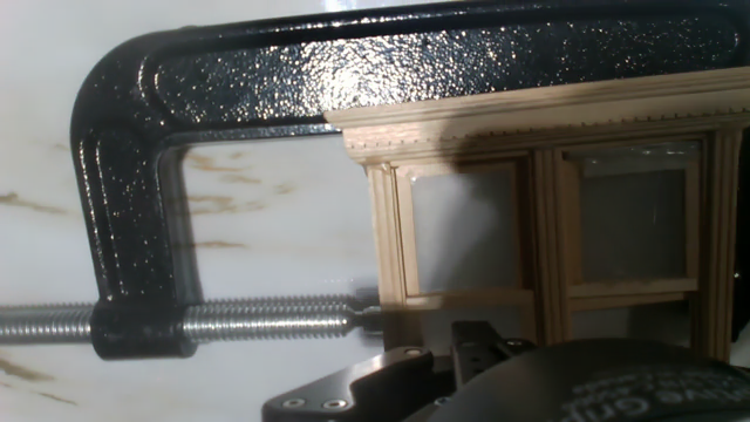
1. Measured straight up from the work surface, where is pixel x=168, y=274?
1.5cm
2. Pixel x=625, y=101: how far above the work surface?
2.1cm
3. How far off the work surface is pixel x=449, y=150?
1.9cm
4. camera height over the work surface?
22.1cm
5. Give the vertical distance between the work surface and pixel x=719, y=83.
2.1cm
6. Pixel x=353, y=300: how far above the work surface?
0.0cm
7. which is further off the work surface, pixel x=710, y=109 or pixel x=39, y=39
Pixel x=710, y=109
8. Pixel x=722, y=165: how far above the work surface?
1.6cm
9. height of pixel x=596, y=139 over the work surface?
1.8cm
